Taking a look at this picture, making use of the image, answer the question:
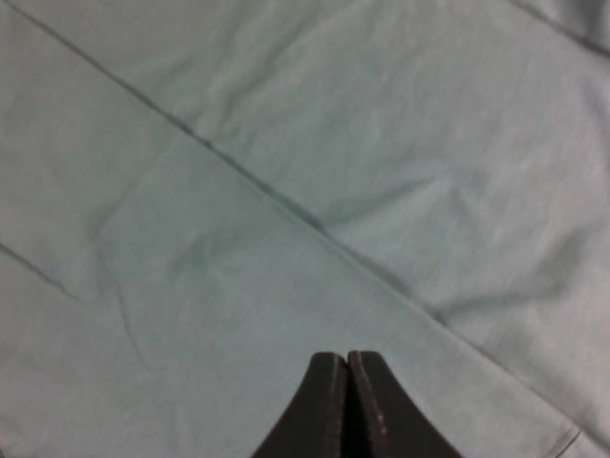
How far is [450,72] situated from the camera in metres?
0.313

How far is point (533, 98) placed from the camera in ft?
1.019

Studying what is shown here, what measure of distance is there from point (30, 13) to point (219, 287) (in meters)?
0.177

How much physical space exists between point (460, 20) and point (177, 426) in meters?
0.254

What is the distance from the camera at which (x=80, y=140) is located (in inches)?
12.42

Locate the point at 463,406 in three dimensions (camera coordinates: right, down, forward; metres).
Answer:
(0.077, 0.086, 0.288)

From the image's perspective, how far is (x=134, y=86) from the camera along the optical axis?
316 mm

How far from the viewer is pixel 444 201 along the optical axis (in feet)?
0.993

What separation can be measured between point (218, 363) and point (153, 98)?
0.140 meters

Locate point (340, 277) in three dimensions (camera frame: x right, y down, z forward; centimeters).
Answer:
(1.8, 2.4, 29.8)

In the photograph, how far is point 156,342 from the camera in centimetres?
30.1

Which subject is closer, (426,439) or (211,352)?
(426,439)

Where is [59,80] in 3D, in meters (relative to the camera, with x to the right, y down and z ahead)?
(-0.128, -0.078, 0.320)

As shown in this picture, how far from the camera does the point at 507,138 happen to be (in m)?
0.308

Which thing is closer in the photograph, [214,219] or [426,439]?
[426,439]

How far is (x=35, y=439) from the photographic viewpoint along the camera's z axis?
30.1cm

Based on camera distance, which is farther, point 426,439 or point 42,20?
point 42,20

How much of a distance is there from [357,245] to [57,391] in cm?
16.6

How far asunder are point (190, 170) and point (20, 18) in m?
0.123

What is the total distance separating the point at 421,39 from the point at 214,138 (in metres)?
0.120

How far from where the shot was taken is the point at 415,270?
0.298 meters
